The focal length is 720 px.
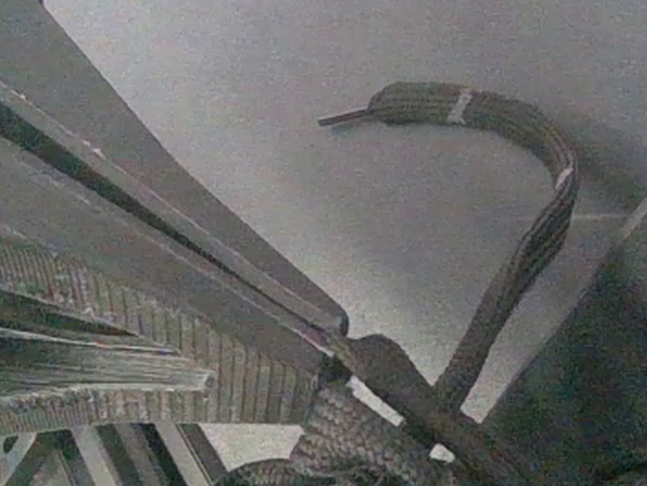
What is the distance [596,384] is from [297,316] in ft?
0.179

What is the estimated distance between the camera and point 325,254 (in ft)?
0.688

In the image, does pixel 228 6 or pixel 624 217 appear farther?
pixel 228 6

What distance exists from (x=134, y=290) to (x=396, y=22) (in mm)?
147

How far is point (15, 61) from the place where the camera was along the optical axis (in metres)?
0.098

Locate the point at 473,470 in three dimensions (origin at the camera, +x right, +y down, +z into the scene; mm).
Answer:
(19, 29, 88)

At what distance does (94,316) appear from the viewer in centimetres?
9.4

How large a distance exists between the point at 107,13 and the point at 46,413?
24.4cm

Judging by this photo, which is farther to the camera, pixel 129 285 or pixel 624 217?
pixel 624 217

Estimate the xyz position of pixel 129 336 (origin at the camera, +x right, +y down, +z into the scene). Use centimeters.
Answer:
(-3.0, 1.4, 11.4)

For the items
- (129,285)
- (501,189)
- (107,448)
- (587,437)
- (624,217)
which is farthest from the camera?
(107,448)

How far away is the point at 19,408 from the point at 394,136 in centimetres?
12.5

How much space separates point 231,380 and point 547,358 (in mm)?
62

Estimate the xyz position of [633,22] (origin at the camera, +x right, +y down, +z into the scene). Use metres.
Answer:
(0.073, -0.052, 0.163)

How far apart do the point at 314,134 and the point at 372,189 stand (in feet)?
0.102

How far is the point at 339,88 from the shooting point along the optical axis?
220 mm

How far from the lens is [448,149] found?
0.190 m

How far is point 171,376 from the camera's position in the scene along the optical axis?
10.5 centimetres

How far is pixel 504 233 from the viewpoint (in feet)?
0.571

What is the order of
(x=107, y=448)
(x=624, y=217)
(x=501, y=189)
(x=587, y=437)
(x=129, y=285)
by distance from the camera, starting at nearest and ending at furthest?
1. (x=129, y=285)
2. (x=587, y=437)
3. (x=624, y=217)
4. (x=501, y=189)
5. (x=107, y=448)

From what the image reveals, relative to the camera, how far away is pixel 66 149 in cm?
9.7

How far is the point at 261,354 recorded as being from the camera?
0.309 ft

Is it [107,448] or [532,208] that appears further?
[107,448]
